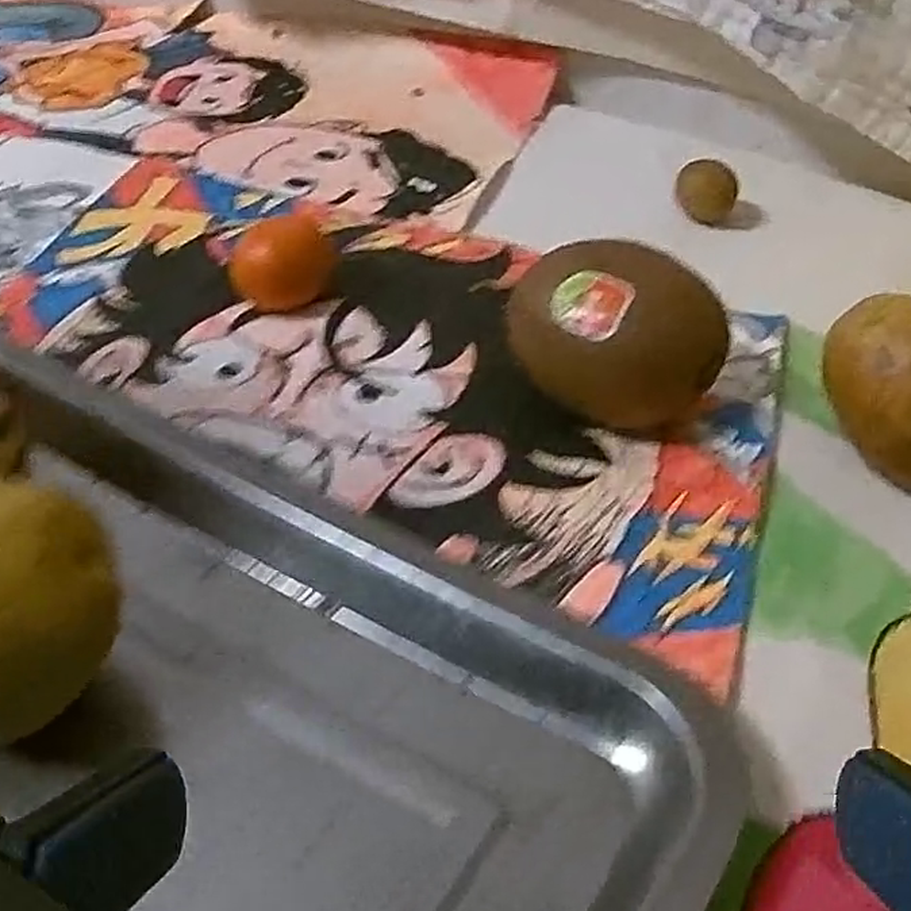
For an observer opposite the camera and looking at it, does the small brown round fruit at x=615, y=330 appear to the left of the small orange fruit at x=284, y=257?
yes
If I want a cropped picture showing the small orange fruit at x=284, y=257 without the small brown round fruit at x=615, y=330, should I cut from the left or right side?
right
